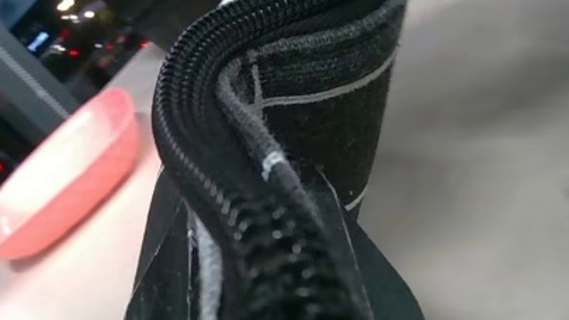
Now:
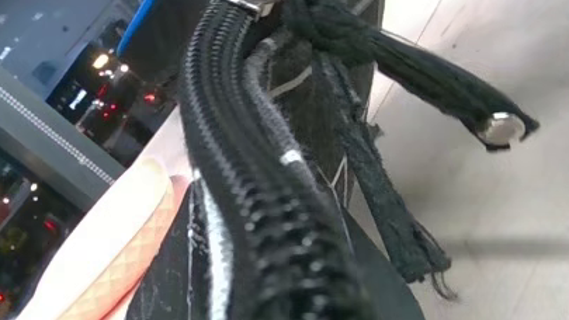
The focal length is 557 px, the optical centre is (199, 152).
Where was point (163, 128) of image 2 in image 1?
[128, 69]
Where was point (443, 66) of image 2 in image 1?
moved
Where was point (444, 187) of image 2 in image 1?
[418, 132]
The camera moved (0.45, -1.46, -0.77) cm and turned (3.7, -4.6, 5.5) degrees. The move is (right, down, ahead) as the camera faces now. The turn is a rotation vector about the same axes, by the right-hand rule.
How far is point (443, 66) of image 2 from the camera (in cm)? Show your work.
In image 1: it moved, so can't triangulate
Estimated depth: about 9.1 cm
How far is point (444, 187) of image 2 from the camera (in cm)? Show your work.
In image 1: (418, 132)
Lens distortion: small
Without the rotation = (418, 132) rotated by (-3.7, 4.6, -5.5) degrees = (470, 144)
Parallax in y = 144 - 187 = -43 px
Pixels from centre = 144 - 152 = -8 px
Depth = (focal length * move down - pixels from centre * move ahead) / parallax = (557 * (-1.46) - (-8) * (-0.77)) / (-43) = (-813.22 - 6.16) / (-43) = -819.38 / (-43) = 19.1 cm
